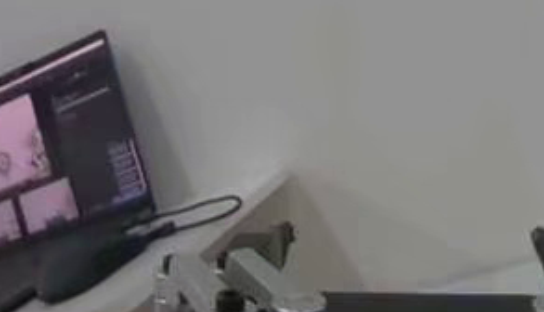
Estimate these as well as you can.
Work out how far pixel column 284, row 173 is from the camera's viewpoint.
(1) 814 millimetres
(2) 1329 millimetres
1
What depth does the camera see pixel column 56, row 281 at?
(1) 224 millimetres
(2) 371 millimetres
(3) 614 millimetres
3
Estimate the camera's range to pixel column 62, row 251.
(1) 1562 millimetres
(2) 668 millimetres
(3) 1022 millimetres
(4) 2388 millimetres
2
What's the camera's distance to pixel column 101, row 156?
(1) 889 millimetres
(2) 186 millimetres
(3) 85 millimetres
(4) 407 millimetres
1
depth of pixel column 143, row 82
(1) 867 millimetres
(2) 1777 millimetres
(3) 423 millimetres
1
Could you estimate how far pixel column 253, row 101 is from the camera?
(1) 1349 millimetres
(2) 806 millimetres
2
